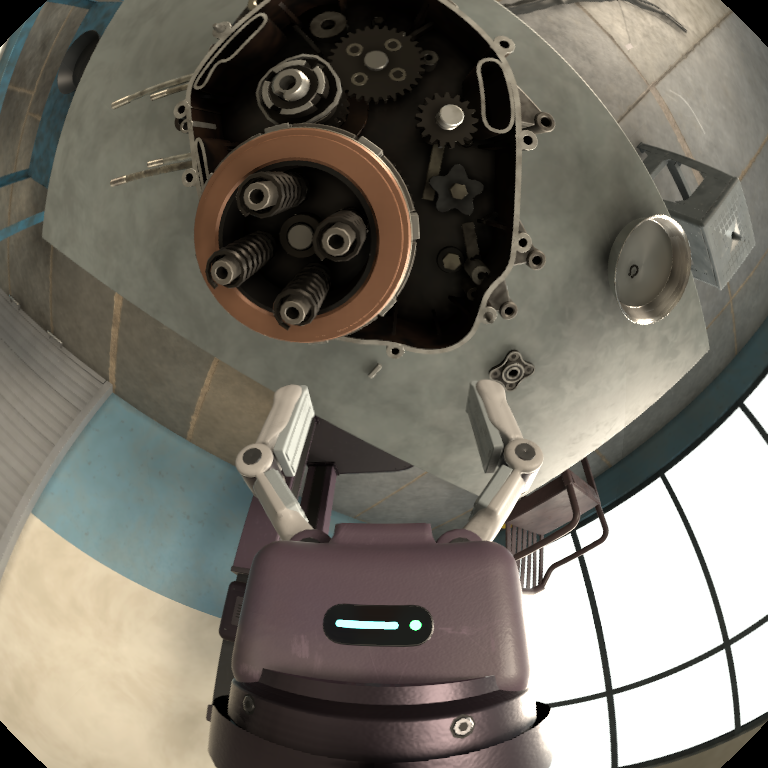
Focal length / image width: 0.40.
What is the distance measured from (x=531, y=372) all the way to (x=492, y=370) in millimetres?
63

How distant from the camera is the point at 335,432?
4.023ft

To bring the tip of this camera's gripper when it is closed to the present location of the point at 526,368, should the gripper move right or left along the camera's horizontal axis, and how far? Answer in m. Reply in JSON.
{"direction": "right", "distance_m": 0.199}

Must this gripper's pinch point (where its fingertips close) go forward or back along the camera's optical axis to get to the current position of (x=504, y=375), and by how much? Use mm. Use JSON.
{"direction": "forward", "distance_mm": 288}

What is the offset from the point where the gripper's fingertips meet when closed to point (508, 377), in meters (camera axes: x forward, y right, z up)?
(0.287, 0.173, 0.016)

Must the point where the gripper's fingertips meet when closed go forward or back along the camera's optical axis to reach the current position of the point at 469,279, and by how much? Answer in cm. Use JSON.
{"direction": "forward", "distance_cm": 9.4}

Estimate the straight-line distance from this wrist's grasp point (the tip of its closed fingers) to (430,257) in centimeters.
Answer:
13.8

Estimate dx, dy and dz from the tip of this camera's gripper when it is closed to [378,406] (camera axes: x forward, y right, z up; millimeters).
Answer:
(336, -10, -26)

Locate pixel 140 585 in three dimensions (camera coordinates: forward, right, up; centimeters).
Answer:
(98.8, -125.8, -104.1)

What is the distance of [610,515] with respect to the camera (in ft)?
5.67

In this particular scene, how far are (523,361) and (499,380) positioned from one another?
0.146 ft

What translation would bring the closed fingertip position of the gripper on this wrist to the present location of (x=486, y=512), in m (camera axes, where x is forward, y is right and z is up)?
(-0.046, 0.025, -0.027)

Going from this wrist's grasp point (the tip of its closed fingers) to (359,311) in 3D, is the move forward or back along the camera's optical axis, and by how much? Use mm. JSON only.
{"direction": "forward", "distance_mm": 28}

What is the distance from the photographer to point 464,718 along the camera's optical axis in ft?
0.07

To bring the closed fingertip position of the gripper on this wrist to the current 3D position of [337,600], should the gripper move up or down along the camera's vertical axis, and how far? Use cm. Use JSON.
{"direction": "down", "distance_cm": 3.2}

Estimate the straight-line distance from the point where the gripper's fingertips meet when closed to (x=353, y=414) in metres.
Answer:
0.35

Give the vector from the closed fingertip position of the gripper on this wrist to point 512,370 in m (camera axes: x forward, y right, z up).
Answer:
(0.289, 0.180, 0.026)

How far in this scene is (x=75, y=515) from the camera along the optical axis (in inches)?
36.76

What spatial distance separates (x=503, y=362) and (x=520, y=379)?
45 mm

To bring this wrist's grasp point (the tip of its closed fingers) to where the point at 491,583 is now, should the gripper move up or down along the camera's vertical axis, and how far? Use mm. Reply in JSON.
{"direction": "down", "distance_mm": 30}
